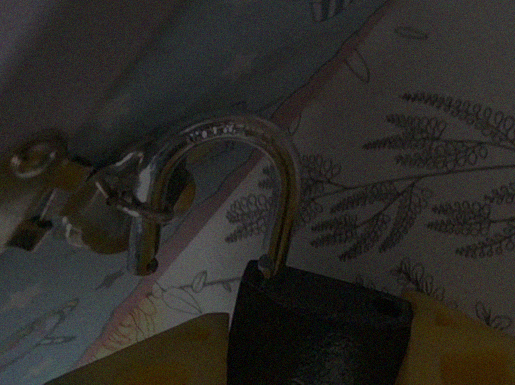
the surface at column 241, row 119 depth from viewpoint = 76 millimetres
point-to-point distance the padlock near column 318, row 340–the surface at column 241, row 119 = 40 millimetres
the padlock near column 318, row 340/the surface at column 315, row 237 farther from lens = The surface at column 315, row 237
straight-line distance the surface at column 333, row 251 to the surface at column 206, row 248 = 34 millimetres
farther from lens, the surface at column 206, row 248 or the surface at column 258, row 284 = The surface at column 206, row 248
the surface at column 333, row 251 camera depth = 105 millimetres
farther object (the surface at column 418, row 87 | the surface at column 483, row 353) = The surface at column 418, row 87
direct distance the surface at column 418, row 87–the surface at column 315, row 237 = 41 millimetres
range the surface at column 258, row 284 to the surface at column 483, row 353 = 39 millimetres
